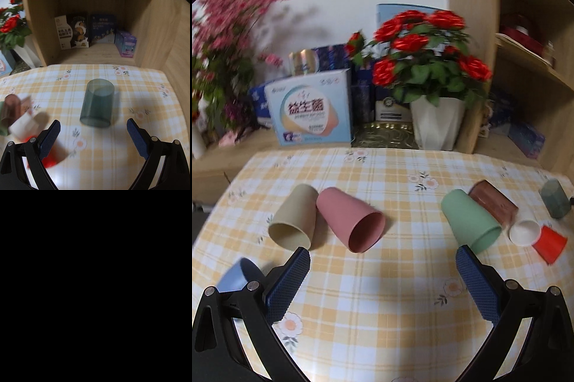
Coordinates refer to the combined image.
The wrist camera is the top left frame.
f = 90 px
Input: Could you estimate how far point (106, 38) is from the camera in cm?
Output: 49.6 centimetres
Input: Depth estimate for point (97, 107), please. (Unit: cm)
Output: 16.6 centimetres
Input: How far into the scene is the dark teal cup at (98, 103), counting from the camera in cm?
Output: 17.0 centimetres
Input: So how far away from us is point (123, 170) in this picture in cm?
Output: 13.8 centimetres
Input: What depth does the camera see point (79, 97) at in cm?
Output: 25.1 centimetres
